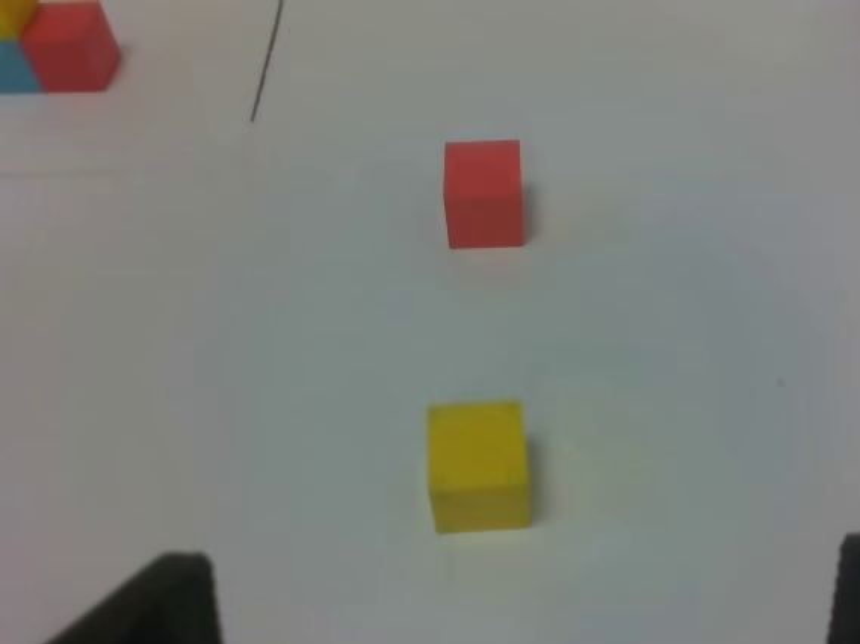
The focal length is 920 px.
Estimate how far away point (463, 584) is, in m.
0.38
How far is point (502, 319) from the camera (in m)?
0.47
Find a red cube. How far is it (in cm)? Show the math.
Position in the image: (484, 192)
Edges: (482, 140), (485, 246)
Span in the image = √((485 − 482)² + (246 − 140)²) = 106 px
True span ≈ 5.5 cm
Depth = focal length × true span / span in the image = 920 × 5.5 / 106 = 47.7 cm
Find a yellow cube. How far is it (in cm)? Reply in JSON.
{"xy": [479, 464], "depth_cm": 37.3}
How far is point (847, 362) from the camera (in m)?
0.44
